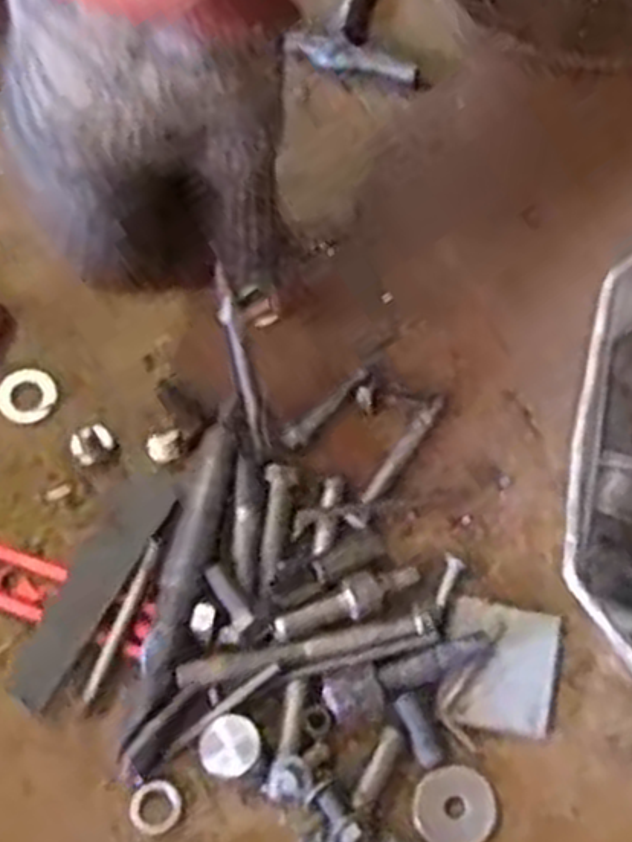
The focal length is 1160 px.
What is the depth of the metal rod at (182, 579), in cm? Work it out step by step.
Edges: (228, 406), (129, 748)
Real span ≈ 13.9 cm
Span in the image = √((228 − 129)² + (748 − 406)²) = 356 px
Distance = focal length × real span / span in the image = 1160 × 13.9 / 356 = 45.3 cm
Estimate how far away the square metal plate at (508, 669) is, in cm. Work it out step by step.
Edges: (511, 606), (490, 736)
Real span ≈ 5.2 cm
Span in the image = √((511 − 490)² + (736 − 606)²) = 132 px
Distance = focal length × real span / span in the image = 1160 × 5.2 / 132 = 45.7 cm
